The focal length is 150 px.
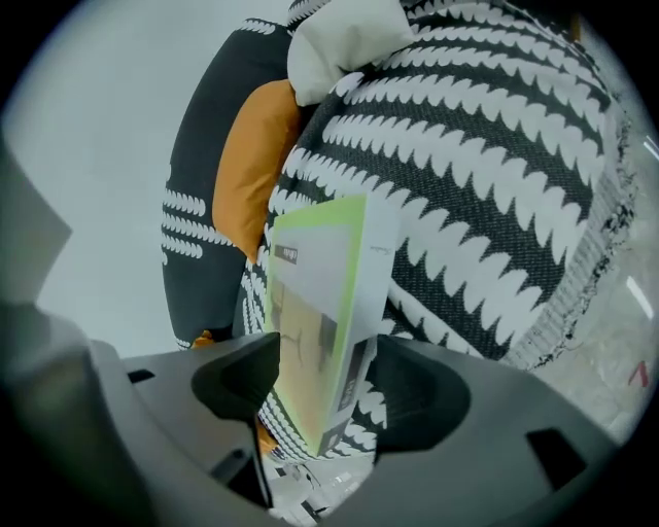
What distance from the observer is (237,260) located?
0.454 meters

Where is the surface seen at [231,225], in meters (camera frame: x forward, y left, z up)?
(0.280, 0.196, 0.067)

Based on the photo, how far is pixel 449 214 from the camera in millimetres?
90

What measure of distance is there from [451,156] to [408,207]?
0.054 meters

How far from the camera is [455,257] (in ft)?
0.288

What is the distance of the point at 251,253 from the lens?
0.301 metres

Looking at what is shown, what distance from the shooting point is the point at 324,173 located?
18.6 centimetres

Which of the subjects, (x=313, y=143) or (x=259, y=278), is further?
(x=259, y=278)

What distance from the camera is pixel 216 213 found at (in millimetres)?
305

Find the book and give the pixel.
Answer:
(320, 310)

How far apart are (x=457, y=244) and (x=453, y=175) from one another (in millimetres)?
51

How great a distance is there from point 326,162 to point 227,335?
74.9 centimetres

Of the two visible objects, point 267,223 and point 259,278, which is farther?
point 259,278

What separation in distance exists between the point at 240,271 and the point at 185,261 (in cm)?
18.3

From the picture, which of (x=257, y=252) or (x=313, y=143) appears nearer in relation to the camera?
(x=313, y=143)

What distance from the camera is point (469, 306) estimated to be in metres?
0.077

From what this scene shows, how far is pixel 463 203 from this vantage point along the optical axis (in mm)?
83

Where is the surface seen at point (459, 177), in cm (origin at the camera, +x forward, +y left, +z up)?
(8.4, -9.4, 5.9)
